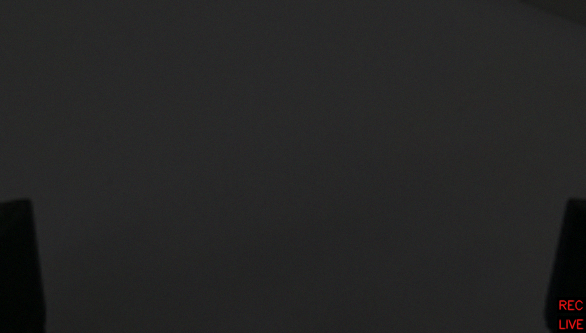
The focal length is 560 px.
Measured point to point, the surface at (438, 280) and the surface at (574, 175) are 0.06m apart.
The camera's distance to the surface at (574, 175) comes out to 0.17m.
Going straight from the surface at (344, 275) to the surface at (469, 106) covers 0.08m.
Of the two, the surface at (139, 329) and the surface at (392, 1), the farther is the surface at (392, 1).
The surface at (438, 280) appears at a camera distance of 0.14m.
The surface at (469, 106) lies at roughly 0.18m from the camera.
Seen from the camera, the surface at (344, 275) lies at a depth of 0.14m.
